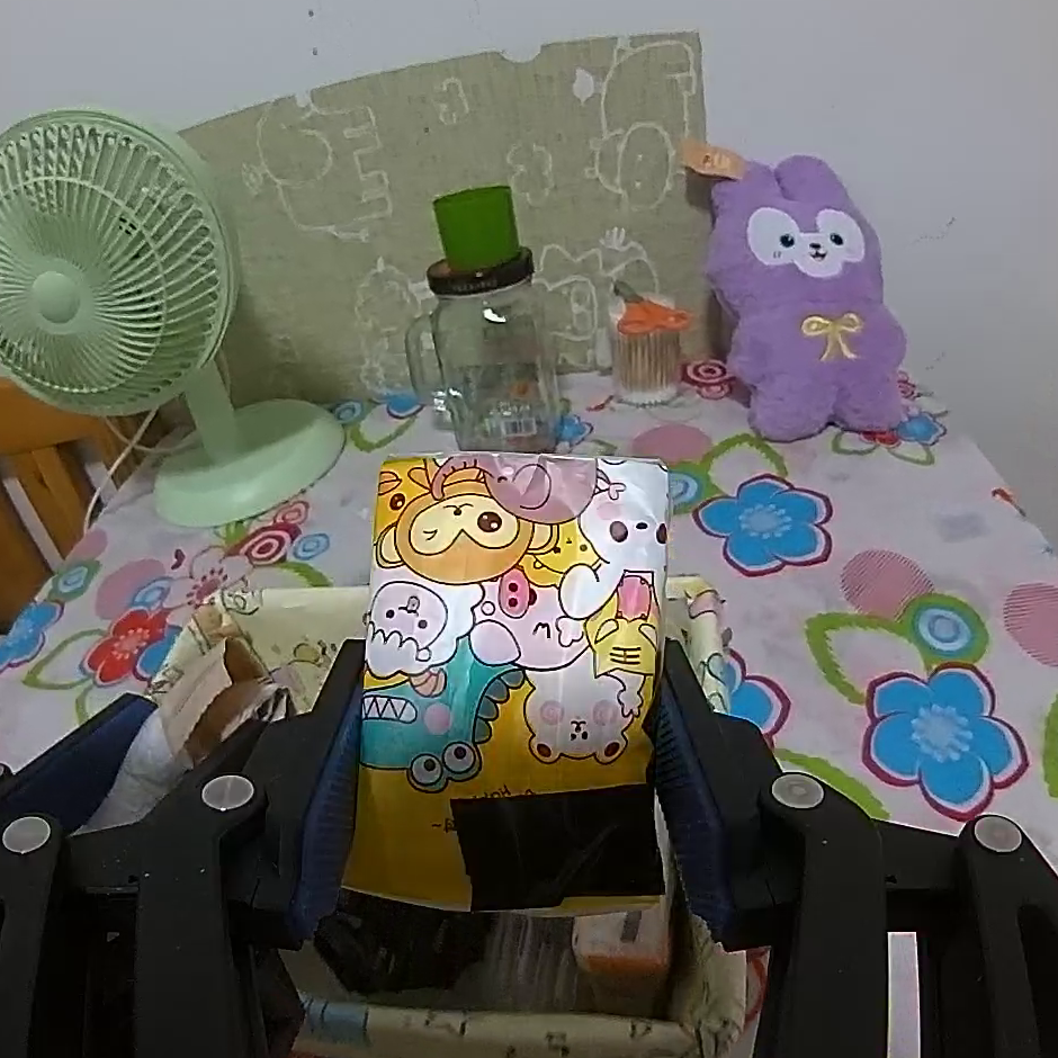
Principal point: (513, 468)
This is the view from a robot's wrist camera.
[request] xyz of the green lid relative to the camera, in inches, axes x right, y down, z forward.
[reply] (-0.9, -6.5, 16.4)
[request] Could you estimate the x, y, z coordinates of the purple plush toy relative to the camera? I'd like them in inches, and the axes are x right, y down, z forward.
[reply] (7.7, -5.9, 17.2)
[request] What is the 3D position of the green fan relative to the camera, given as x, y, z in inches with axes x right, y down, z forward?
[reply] (-9.6, -5.2, 13.3)
